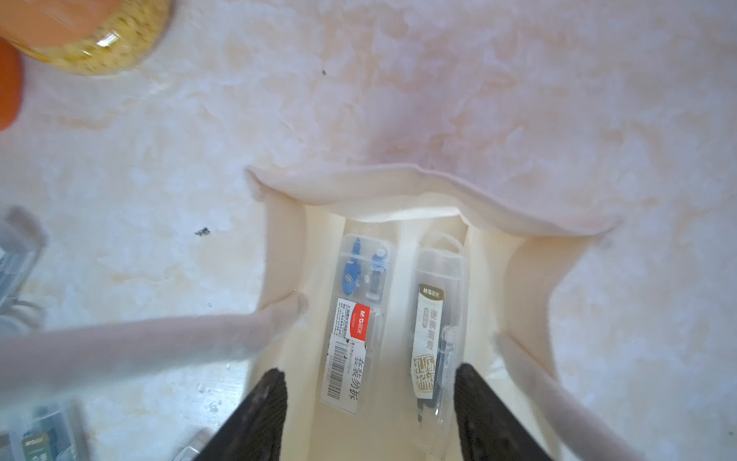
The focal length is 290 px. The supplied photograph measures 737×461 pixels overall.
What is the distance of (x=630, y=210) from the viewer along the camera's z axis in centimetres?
23.7

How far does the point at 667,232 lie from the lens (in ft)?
0.776

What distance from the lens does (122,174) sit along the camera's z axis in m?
0.252

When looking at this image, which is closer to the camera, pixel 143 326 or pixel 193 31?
pixel 143 326

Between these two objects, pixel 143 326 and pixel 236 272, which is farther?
pixel 236 272

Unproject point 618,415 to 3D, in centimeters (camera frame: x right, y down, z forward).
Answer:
(20.6, 14.2, 23.8)

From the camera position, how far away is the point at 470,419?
0.090 m

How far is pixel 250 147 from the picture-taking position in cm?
24.8

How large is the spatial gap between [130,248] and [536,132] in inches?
14.29

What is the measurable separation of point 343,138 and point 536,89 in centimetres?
16.9

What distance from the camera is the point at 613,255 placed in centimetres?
23.8

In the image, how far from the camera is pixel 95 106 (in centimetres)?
25.3

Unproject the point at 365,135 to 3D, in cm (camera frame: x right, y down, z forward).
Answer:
(-0.3, -7.7, 24.5)

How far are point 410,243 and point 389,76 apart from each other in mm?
135

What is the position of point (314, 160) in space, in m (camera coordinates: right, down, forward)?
(-0.047, -0.056, 0.246)

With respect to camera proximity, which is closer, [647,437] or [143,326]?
[143,326]

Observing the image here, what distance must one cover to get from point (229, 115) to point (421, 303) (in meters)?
0.222

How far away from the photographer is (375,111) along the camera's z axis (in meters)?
0.245

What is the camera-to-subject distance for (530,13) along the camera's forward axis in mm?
240

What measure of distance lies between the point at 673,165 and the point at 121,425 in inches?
20.14

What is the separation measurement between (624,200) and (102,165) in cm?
45.1
